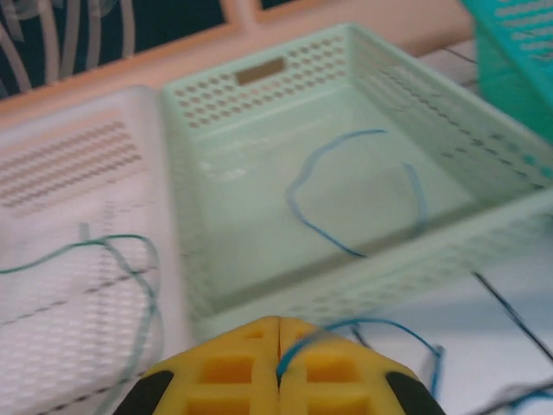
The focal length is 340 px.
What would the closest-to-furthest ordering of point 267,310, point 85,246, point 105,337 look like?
point 267,310
point 105,337
point 85,246

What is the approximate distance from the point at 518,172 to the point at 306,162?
196 mm

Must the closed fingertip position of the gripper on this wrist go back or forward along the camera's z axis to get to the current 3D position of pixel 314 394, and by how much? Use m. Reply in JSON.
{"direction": "back", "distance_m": 0.036}

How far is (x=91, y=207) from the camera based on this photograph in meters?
0.408

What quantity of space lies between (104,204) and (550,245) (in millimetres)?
437

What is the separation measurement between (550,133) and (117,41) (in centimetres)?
43.6

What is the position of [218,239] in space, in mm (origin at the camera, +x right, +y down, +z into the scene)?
(-54, 28, 328)

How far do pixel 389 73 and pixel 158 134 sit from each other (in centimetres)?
24.8

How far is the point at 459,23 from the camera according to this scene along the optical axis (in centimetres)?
50.6

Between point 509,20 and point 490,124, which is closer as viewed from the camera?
point 490,124

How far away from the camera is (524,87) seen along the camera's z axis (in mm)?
248

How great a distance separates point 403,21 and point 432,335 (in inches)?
17.34

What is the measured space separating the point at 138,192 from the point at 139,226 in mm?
58

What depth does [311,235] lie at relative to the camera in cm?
30.7

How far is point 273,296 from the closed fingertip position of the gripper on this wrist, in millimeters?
91

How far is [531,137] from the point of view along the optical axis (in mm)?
220

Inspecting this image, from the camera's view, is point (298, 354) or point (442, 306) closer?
point (298, 354)

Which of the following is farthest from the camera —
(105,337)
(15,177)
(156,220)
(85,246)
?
(15,177)

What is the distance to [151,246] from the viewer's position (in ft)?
1.112

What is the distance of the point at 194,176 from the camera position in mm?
400

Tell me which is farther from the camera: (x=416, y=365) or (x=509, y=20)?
(x=509, y=20)

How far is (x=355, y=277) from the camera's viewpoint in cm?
18.2

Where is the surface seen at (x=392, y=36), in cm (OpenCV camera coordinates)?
(17.1, -25.0, 49.1)

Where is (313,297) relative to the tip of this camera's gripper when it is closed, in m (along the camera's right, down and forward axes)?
(0.019, 0.013, 0.087)

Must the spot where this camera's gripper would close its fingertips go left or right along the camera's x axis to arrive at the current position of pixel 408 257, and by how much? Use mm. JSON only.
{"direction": "right", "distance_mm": 70}

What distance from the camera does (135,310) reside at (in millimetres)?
292

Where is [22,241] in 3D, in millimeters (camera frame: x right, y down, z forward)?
(-292, 37, 392)
